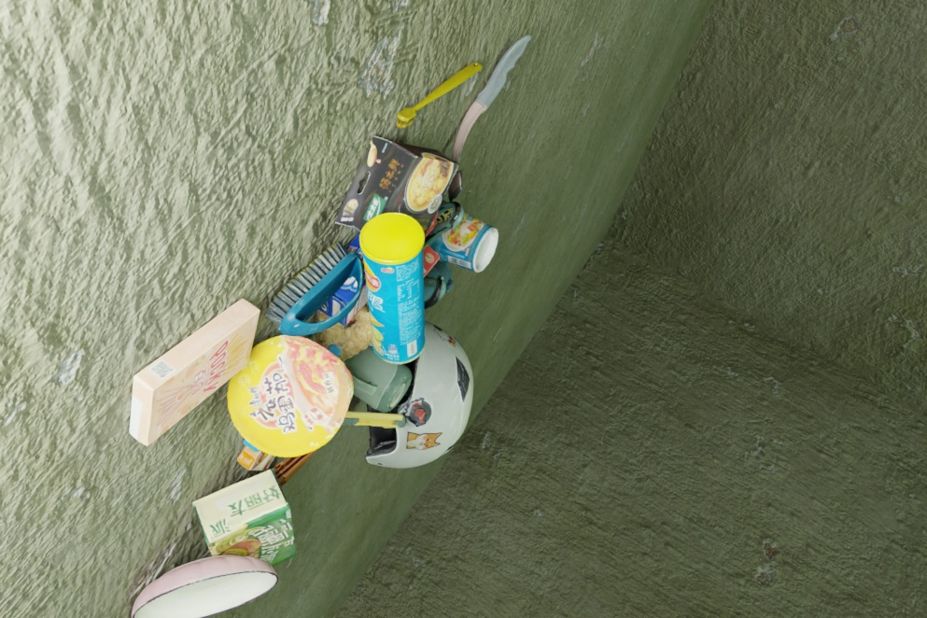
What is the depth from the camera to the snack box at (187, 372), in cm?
85.7
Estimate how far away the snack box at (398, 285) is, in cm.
115.1
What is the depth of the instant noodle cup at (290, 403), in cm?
101.6
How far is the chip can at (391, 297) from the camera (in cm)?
101.2
